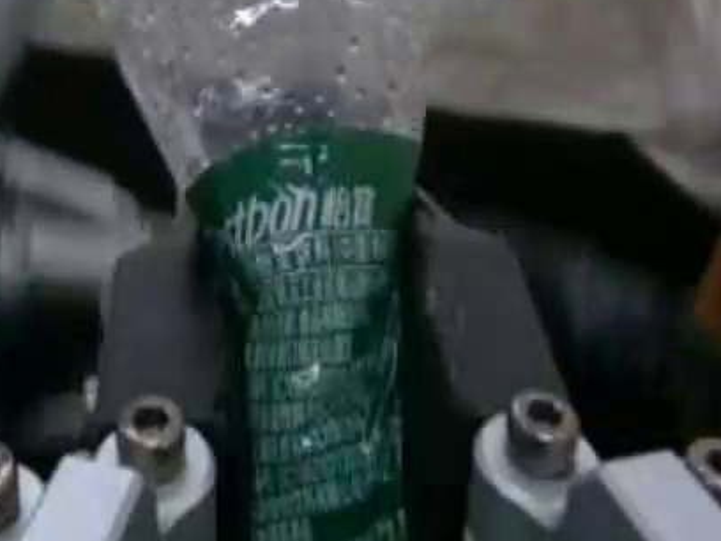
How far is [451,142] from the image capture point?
81.6cm

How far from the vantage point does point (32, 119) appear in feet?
2.193

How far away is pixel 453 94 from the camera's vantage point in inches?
29.39

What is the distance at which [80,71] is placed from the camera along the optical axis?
0.664 m

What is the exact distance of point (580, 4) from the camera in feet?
2.284

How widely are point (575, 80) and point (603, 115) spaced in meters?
0.042

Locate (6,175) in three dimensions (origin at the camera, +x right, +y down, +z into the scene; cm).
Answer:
(-9.9, -2.0, 22.8)

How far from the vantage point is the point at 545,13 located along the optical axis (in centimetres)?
69.8

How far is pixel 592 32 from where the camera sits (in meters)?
0.715

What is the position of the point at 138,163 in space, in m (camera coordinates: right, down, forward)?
(-0.190, -0.069, 0.718)

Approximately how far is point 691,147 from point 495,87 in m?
0.238

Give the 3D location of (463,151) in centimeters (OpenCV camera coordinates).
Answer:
(9.3, -8.4, 82.8)

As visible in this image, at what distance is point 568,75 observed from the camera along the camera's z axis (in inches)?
29.33

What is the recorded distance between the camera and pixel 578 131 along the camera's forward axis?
85.3 cm
